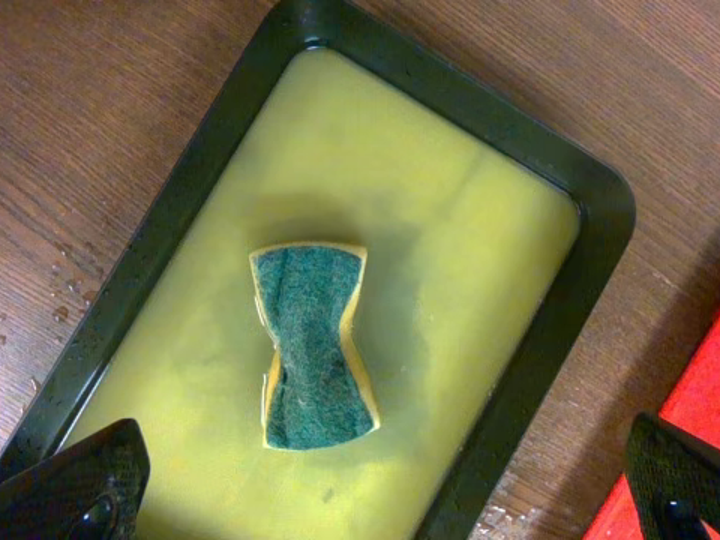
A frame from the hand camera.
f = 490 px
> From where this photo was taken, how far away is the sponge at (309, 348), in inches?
8.5 inches, roughly.
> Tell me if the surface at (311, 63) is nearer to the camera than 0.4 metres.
yes
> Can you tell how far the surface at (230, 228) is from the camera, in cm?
Estimated at 24.2 centimetres.
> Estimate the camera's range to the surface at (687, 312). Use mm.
Looks like 259 millimetres.
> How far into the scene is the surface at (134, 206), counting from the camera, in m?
Somewhere near 0.243 metres.
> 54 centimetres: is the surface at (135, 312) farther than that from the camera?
no
